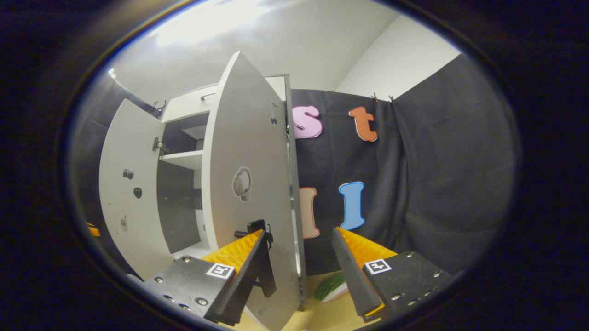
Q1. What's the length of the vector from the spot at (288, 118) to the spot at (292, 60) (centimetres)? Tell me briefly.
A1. Straight-line distance, the spot at (288, 118) to the spot at (292, 60): 193.7 centimetres.

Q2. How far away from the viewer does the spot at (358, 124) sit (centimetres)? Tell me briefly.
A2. Seen from the camera, the spot at (358, 124) lies at a depth of 89.4 centimetres.

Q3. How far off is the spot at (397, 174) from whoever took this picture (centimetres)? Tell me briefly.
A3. The spot at (397, 174) sits 86.0 centimetres from the camera.

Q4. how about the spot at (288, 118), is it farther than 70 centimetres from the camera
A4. No

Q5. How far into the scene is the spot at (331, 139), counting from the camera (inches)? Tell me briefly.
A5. The z-distance from the camera to the spot at (331, 139) is 33.4 inches.

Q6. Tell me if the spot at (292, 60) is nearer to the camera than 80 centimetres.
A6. No

